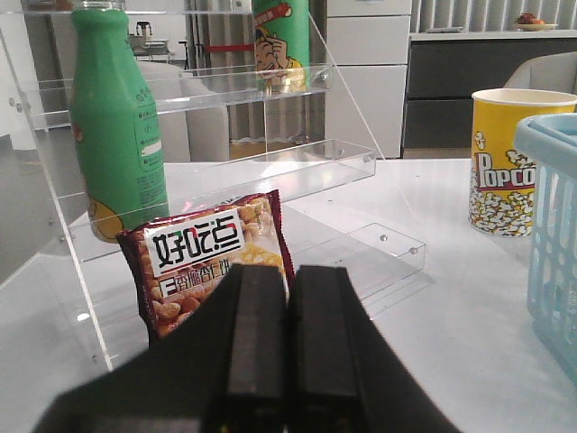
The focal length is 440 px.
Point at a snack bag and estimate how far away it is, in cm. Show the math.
Pixel: (206, 262)
Endpoints: (136, 285), (285, 241)
Apparent span = sqrt((285 - 136)^2 + (285 - 241)^2) = 155 px
True span ≈ 13.2 cm
Depth = focal length * true span / apparent span = 440 * 13.2 / 155 = 37.5 cm
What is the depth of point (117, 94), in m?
0.335
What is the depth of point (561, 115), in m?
0.388
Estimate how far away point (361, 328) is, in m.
0.088
